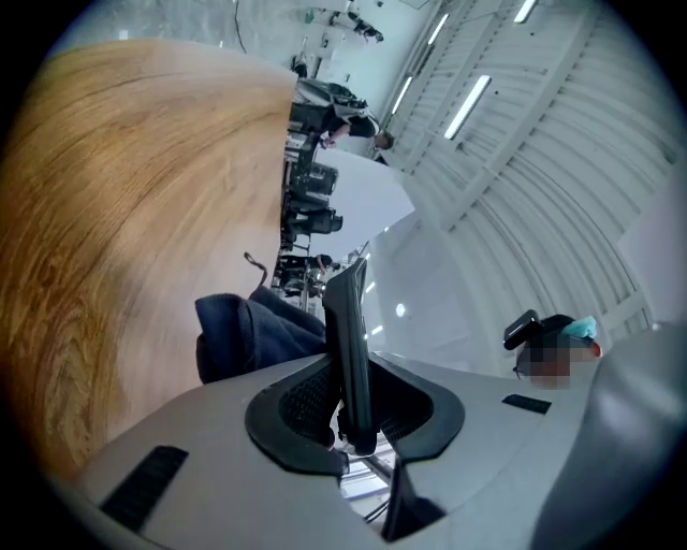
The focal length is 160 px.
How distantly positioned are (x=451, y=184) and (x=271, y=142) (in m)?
2.738

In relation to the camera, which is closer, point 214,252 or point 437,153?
point 214,252

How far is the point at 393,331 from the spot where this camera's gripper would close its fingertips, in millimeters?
7162

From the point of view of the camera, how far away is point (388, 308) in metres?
6.910

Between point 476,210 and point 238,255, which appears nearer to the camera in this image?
point 238,255

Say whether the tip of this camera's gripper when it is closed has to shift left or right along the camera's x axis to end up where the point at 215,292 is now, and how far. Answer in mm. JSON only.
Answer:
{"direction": "left", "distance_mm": 283}

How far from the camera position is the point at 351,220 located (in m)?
4.365

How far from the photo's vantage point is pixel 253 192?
1.334 feet

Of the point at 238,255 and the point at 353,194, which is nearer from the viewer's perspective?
the point at 238,255

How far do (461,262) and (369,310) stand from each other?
18.650ft

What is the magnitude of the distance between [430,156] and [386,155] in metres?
1.687

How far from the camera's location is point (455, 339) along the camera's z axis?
4085mm

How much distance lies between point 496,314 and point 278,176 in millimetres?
2269

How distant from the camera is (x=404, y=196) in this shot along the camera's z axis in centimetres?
360.7

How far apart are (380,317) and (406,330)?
4.225 ft

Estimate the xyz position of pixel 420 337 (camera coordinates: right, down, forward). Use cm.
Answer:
(261.9, 237.1, 543.8)

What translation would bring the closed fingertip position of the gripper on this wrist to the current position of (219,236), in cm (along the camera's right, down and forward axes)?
(-26.4, -12.6, 16.0)

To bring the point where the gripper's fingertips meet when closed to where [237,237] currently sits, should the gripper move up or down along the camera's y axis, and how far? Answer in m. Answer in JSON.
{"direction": "up", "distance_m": 0.143}

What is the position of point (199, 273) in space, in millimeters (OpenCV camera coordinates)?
(-248, 1, 215)

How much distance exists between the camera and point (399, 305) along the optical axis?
6.675m

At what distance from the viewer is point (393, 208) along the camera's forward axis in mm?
4047

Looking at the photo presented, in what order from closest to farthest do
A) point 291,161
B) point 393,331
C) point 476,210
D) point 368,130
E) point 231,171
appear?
1. point 231,171
2. point 368,130
3. point 476,210
4. point 291,161
5. point 393,331

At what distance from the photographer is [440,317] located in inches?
188.71

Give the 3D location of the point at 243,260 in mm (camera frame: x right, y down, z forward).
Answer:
(-312, -37, 432)

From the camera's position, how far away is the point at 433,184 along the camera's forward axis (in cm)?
254.4

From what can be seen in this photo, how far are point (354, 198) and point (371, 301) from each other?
16.128 ft

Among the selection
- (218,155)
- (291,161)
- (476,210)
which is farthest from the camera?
(291,161)
